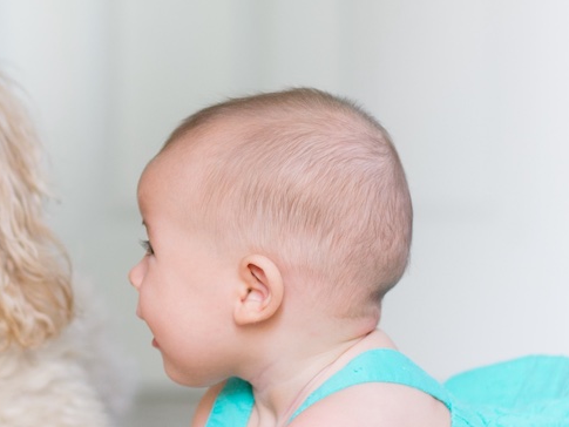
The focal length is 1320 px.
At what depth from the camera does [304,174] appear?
112 centimetres

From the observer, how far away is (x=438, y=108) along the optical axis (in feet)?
11.3

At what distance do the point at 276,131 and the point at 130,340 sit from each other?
229cm

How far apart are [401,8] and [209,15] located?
1.62 feet

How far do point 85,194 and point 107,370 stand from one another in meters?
1.57

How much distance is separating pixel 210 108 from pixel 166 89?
2233mm

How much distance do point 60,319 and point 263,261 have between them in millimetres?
443

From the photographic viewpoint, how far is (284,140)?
1.13 m

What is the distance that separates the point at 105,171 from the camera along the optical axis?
341cm

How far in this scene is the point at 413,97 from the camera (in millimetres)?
3429

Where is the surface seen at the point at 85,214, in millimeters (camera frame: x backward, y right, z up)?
(-3392, -514, -1)

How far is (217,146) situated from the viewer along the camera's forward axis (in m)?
1.15

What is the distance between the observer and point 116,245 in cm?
341

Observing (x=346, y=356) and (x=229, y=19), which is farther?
(x=229, y=19)

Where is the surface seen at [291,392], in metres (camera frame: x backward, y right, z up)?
(-1.19, 0.01, -0.16)

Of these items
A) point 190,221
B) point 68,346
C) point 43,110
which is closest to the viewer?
point 190,221

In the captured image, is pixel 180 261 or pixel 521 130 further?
pixel 521 130

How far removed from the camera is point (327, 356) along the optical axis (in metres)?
1.17

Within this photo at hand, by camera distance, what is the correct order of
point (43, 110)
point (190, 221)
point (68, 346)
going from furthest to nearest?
1. point (43, 110)
2. point (68, 346)
3. point (190, 221)

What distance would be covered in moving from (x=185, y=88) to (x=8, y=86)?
1.75m

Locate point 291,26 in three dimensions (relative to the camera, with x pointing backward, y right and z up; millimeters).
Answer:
(-3410, 17, 479)

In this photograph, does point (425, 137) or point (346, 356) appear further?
point (425, 137)

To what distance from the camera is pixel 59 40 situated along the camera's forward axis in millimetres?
3381
